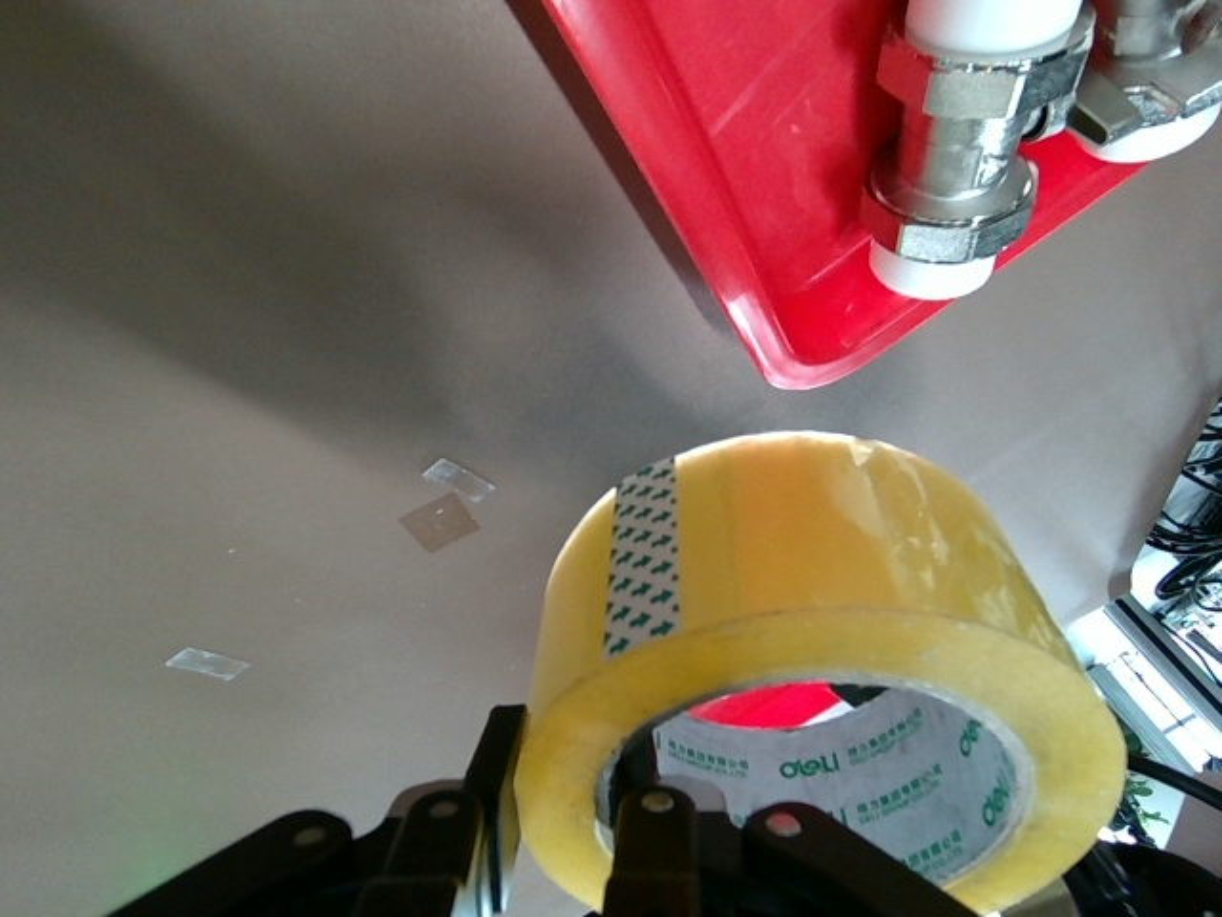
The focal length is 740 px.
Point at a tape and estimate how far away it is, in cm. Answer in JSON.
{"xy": [825, 558], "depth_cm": 11.9}
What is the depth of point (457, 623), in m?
0.358
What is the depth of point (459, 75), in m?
0.173
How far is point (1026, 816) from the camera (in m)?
0.138
